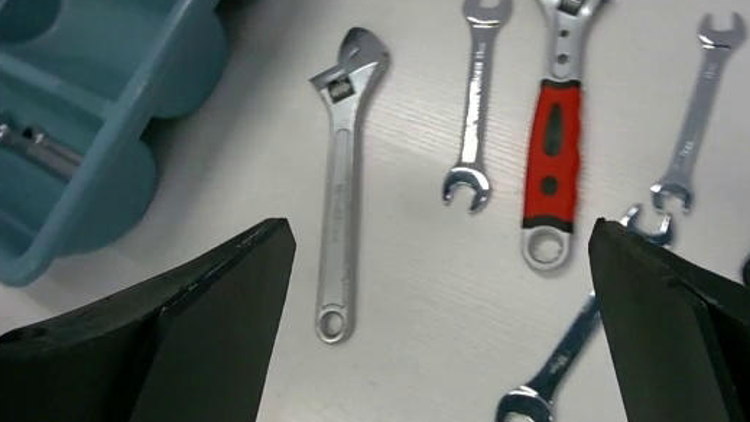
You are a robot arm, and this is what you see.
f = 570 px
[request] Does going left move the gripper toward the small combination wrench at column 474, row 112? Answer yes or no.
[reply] No.
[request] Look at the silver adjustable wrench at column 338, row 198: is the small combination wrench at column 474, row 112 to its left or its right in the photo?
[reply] Right.
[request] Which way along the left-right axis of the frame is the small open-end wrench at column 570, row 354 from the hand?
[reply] Right.
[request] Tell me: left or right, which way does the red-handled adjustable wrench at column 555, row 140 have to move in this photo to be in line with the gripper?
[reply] Left.
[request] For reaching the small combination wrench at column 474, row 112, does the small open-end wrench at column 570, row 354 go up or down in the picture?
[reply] Up.
